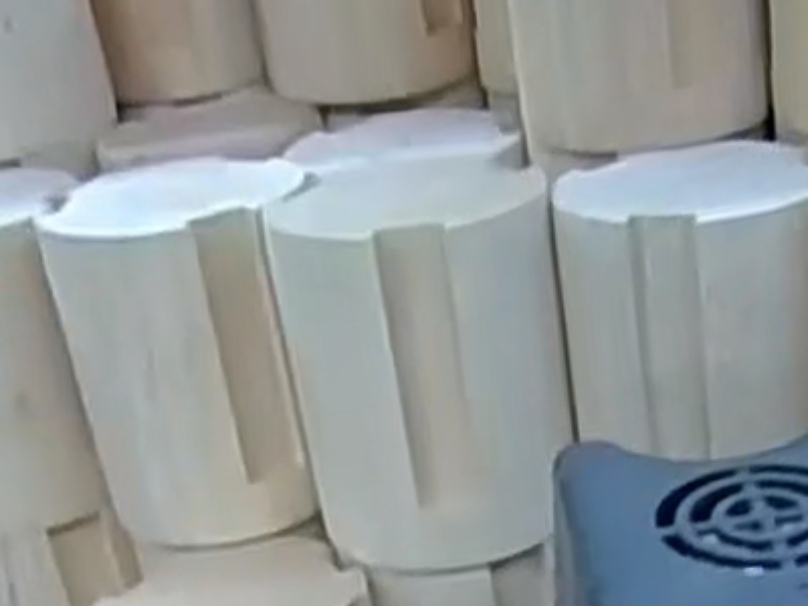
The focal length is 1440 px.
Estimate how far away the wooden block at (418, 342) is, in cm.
42.8
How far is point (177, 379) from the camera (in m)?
0.41
